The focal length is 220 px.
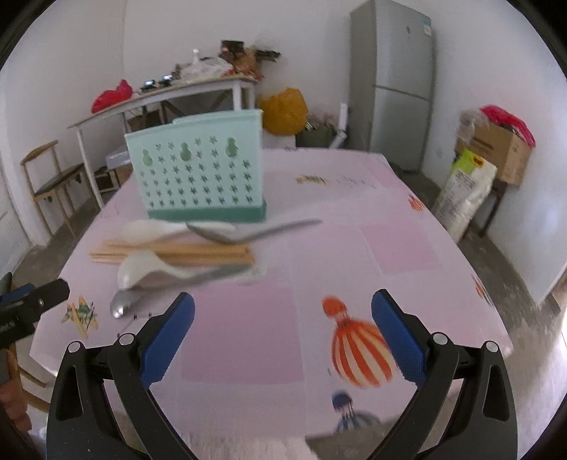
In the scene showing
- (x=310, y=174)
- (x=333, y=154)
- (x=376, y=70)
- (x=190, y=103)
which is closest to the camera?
(x=310, y=174)

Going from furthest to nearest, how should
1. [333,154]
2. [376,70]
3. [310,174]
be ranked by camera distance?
[376,70] → [333,154] → [310,174]

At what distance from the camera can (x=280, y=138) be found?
1.690 metres

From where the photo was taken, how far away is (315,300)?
0.614 feet

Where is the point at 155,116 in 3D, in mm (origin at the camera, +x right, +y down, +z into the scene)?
(-1257, -1188, 1691)

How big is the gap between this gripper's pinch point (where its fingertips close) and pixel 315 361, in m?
0.064

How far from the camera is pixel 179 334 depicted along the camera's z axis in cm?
8.4

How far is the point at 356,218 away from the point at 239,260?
0.553 feet

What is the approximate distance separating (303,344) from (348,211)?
0.206m

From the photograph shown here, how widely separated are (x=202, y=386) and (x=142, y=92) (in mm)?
1969

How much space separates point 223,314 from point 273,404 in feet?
0.291

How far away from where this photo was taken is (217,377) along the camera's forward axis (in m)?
0.130

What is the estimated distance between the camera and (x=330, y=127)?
1.732 m

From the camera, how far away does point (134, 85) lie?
158.0cm

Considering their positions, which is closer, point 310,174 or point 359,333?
point 359,333

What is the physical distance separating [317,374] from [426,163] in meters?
2.101

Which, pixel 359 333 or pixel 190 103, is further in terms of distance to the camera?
pixel 190 103

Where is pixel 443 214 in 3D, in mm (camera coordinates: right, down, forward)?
(774, -97, 827)

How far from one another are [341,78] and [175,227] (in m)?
2.385

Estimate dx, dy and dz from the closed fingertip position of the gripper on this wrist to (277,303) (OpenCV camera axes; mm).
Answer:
(-4, 24, 56)

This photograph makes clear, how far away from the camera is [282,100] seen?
156.1cm

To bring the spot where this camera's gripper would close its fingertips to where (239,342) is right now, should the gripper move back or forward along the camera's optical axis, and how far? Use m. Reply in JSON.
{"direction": "forward", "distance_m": 0.026}

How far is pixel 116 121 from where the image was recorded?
5.303 ft

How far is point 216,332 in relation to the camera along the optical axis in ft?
0.530

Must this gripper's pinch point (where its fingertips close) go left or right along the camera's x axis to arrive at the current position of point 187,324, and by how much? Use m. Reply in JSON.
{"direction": "left", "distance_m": 0.047}

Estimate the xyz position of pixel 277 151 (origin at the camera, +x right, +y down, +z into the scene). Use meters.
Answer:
(-0.009, -0.210, 0.521)

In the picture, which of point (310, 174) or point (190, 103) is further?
point (190, 103)
